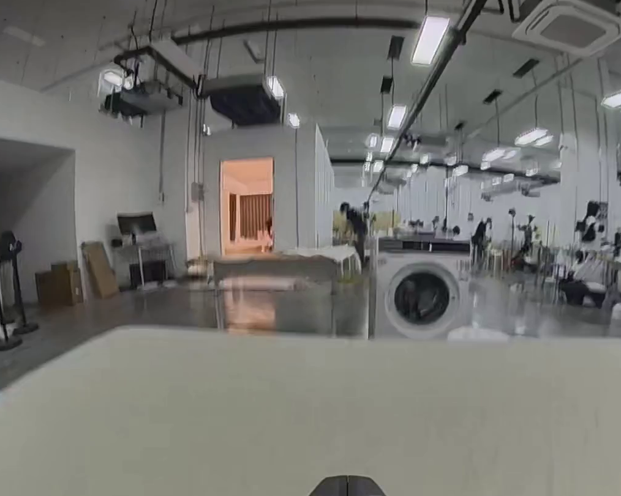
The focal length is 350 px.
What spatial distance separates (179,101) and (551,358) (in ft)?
23.120

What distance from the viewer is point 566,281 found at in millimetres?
4109

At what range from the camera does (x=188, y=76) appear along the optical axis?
511.0 cm

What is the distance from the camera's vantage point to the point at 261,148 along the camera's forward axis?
7090 mm

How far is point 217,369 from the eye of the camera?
0.737 metres

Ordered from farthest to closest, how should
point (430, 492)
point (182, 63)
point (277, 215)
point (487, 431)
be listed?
1. point (277, 215)
2. point (182, 63)
3. point (487, 431)
4. point (430, 492)

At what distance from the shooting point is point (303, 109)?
367.92 inches

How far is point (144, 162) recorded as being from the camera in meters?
6.349

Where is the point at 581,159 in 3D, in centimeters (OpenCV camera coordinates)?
(539.2, -218.1, 562.8)

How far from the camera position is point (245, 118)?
6.584 metres

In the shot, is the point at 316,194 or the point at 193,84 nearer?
the point at 193,84

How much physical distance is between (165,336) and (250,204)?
6.932 meters

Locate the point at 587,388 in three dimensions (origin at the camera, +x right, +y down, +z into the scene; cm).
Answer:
(60.0, 27.3, 54.3)

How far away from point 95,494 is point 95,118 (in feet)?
20.549

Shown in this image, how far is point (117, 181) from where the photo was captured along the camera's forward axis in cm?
562.8

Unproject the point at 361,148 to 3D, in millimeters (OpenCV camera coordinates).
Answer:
(1307, -2733, 9246)

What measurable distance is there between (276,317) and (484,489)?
130.35 inches

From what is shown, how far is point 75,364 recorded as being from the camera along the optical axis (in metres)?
0.735

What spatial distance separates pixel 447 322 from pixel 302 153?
5678mm

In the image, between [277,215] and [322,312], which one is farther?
[277,215]

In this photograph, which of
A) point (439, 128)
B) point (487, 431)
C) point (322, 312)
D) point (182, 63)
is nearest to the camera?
point (487, 431)

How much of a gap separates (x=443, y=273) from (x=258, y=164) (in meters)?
6.218

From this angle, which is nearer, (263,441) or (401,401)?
(263,441)
